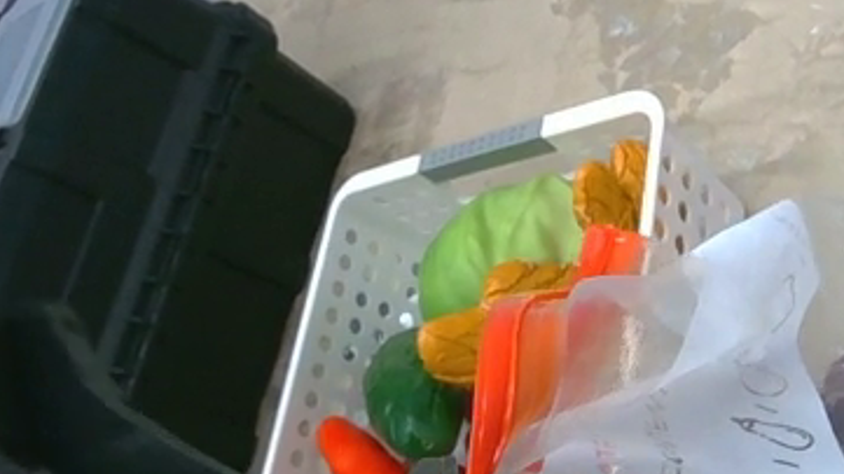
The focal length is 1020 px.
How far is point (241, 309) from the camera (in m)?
0.64
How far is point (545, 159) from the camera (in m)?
0.46
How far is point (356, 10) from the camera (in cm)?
80.0
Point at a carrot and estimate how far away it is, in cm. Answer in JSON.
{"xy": [368, 470], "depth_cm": 43.9}
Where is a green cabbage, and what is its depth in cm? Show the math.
Position in the image: (513, 225)
Opposite edges: (422, 275), (571, 207)
Span in the image = sqrt((571 - 422)^2 + (275 - 207)^2) = 164 px
Real span: about 7.1 cm
Depth = focal length * real span / span in the image = 1020 * 7.1 / 164 = 44.2 cm
